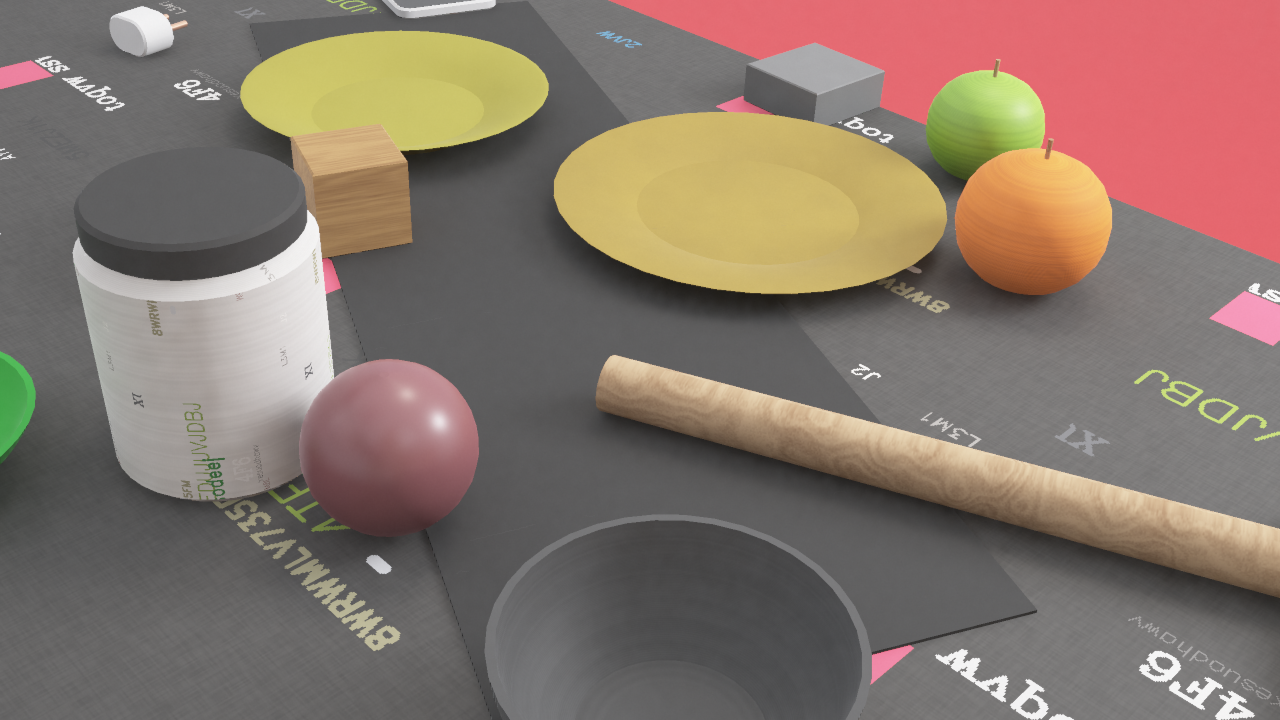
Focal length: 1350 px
Comparing how far the block @ (355, 188) and the box @ (813, 85) are from the camera, the farther is the box.
For point (683, 170) versus point (338, 645), closer to the camera is point (338, 645).
Looking at point (1242, 701) and the plate @ (750, 202), the one further back is the plate @ (750, 202).
